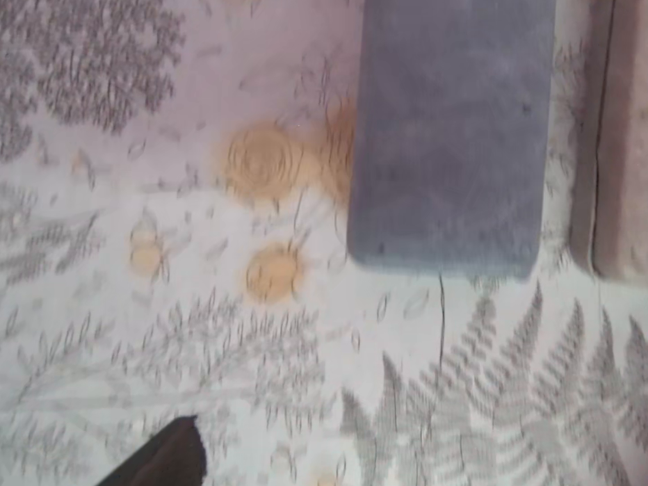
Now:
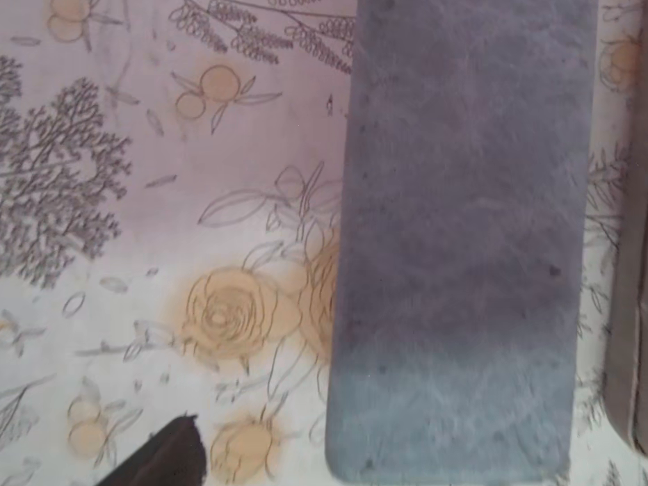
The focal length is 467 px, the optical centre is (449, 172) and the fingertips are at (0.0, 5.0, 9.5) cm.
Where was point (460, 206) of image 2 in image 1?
[454, 54]
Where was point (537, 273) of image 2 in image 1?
[513, 110]
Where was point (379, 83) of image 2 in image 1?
out of view
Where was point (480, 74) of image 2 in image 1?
out of view
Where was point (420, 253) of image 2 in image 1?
[422, 88]
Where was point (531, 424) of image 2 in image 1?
[508, 228]
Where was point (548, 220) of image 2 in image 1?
[522, 70]
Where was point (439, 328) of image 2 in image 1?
[436, 147]
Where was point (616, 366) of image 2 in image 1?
[579, 215]
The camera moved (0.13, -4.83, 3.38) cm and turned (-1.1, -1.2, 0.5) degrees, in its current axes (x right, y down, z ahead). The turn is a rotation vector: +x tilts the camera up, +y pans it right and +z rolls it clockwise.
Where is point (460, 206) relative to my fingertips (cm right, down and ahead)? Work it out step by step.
Match in image 1: (454, 54)
Lens distortion: small
Without the rotation = (454, 54) rotated by (1.1, 1.2, -0.5) degrees = (463, 44)
Shift in y = 44 - 206 = -162 px
Pixels from centre = 44 - 172 = -128 px
Depth = (focal length · move down - pixels from centre · move ahead) / shift = (467 · (-4.83) - (-128) · 3.38) / (-162) = (-2255.61 - (-432.64)) / (-162) = -1822.97 / (-162) = 11.3 cm
Right of the camera = (x - centre x) · depth / focal length = (460 - 449) · 11.3 / 467 = 0.3 cm
Down from the camera = (y - centre y) · depth / focal length = (206 - 172) · 11.3 / 467 = 0.8 cm
From the fingertips = (right, down, depth) - fingertips = (0.3, 0.8, 11.3) - (0.0, 5.0, 9.5) = (0.3, -4.2, 1.8) cm
Between the fingers? no
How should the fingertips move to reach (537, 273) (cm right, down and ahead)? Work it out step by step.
Match in image 1: (513, 110)
Lens distortion: small
Without the rotation = (513, 110) rotated by (1.1, 1.2, -0.5) degrees = (523, 100)
Shift in y = 100 - 273 = -173 px
Pixels from centre = 100 - 172 = -72 px
Depth = (focal length · move down - pixels from centre · move ahead) / shift = (467 · (-4.83) - (-72) · 3.38) / (-173) = (-2255.61 - (-243.36)) / (-173) = -2012.25 / (-173) = 11.6 cm
Right of the camera = (x - centre x) · depth / focal length = (537 - 449) · 11.6 / 467 = 2.2 cm
Down from the camera = (y - centre y) · depth / focal length = (273 - 172) · 11.6 / 467 = 2.5 cm
From the fingertips = (right, down, depth) - fingertips = (2.2, 2.5, 11.6) - (0.0, 5.0, 9.5) = (2.2, -2.5, 2.1) cm
Between the fingers? no
